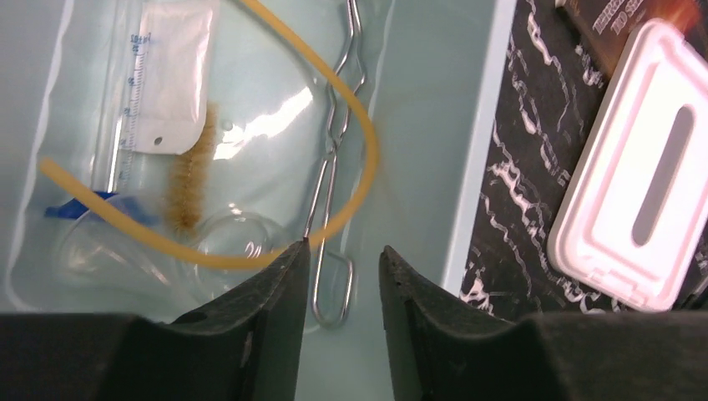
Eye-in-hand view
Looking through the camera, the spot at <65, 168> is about 0.203 meters away.
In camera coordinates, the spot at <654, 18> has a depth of 0.388 meters.
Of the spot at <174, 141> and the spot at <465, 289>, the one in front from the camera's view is the spot at <174, 141>.
